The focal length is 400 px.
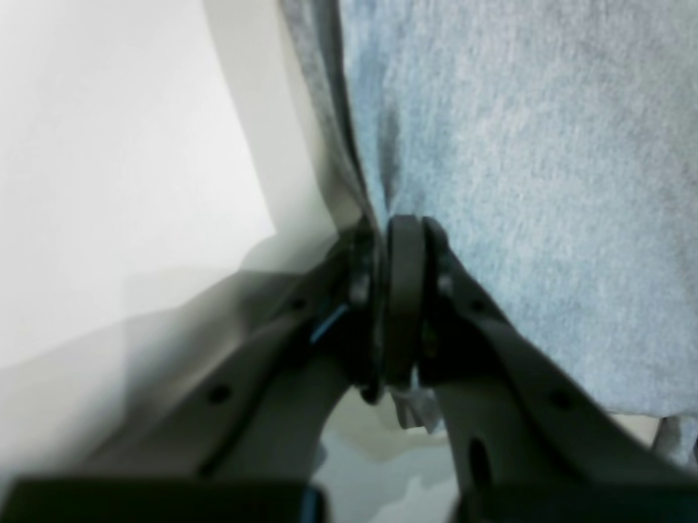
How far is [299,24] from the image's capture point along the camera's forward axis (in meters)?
0.106

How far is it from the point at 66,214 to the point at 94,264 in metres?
0.012

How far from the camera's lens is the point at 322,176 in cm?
11.7

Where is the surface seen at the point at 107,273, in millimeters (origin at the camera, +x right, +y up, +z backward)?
(-57, -3, -101)

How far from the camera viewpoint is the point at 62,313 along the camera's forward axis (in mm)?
99

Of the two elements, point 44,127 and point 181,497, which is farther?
point 44,127

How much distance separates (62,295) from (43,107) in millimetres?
40

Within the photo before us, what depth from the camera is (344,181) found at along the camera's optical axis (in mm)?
117

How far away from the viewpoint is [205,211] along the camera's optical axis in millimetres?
107

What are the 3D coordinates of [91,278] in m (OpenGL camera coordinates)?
(-0.059, -0.004, -0.100)

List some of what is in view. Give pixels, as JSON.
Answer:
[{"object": "T-shirt", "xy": [580, 181]}]

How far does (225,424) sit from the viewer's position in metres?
0.060

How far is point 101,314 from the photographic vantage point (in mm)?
102

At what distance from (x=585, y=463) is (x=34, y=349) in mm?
114

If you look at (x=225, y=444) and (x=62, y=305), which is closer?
(x=225, y=444)

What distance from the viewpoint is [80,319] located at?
0.101 m

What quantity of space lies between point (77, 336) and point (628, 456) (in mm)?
115
